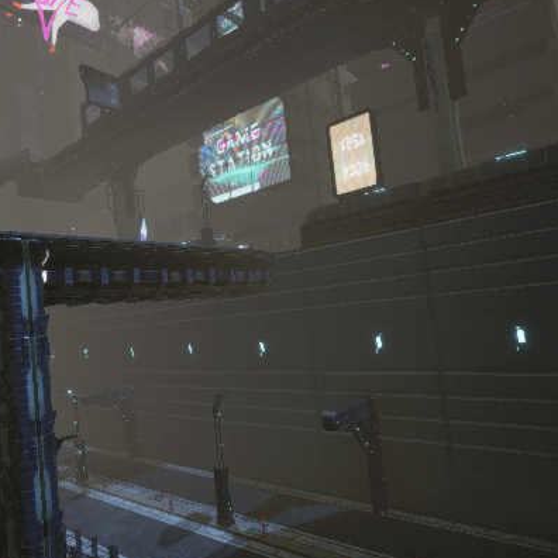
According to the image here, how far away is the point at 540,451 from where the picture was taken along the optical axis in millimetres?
16823

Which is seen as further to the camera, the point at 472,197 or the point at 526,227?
the point at 472,197

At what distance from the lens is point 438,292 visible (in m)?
18.9

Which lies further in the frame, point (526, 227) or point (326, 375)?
point (326, 375)

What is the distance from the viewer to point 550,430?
54.1ft

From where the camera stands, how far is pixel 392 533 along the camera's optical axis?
58.5 ft

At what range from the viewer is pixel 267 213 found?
37301mm

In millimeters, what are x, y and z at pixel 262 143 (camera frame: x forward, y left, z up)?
(37181, 1479, 11131)

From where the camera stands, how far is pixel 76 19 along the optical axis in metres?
56.0

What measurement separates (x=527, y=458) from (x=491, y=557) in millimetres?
3635

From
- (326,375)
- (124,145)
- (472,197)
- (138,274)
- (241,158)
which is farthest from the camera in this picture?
(241,158)

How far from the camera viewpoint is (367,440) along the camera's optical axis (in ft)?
64.3

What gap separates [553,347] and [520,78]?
17.5 meters

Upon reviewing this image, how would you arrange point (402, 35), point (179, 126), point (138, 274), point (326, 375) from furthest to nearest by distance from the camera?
1. point (179, 126)
2. point (402, 35)
3. point (326, 375)
4. point (138, 274)

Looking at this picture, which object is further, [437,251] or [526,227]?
[437,251]

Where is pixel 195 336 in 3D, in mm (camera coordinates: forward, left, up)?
(27362, 5250, -3526)

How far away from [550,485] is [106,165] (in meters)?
37.1

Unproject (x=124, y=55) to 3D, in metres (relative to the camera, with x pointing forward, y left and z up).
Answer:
(56.14, 19.69, 28.20)

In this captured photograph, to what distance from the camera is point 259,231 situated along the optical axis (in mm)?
39485

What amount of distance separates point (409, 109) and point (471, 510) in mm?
23628

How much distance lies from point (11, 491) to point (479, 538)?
16242 mm

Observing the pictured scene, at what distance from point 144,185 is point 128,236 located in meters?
19.0

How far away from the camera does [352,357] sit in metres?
21.1
